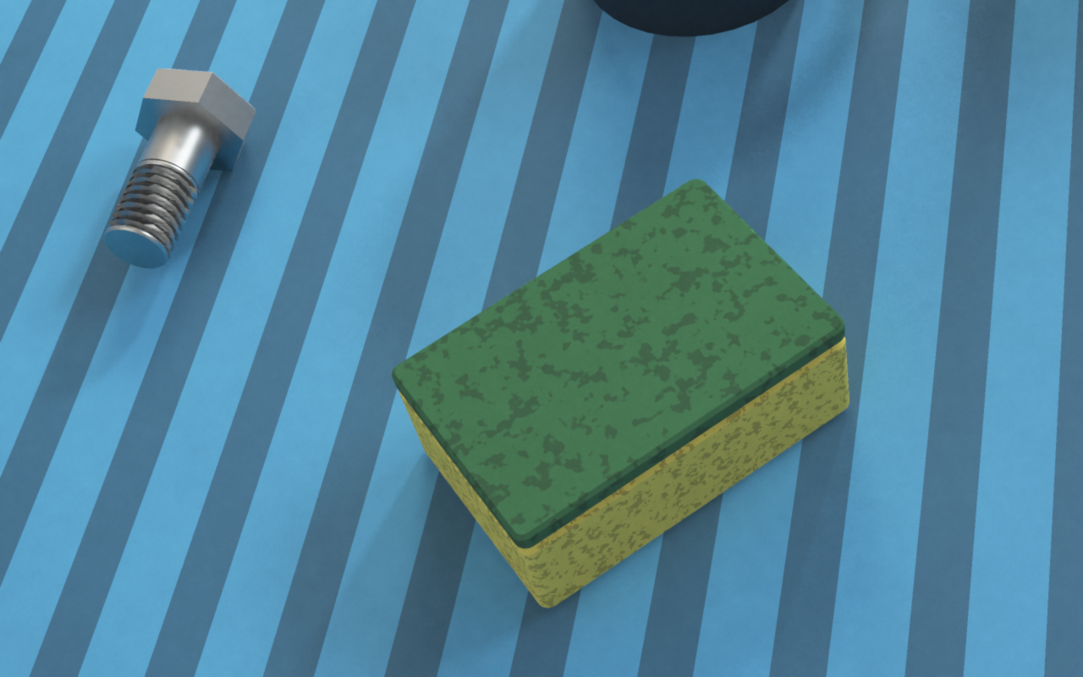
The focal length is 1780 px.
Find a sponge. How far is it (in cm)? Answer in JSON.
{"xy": [625, 388], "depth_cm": 42.3}
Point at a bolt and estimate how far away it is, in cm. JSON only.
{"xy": [176, 160], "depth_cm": 51.2}
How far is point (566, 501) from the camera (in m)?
0.41
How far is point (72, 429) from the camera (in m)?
0.49
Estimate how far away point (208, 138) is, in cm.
52.1
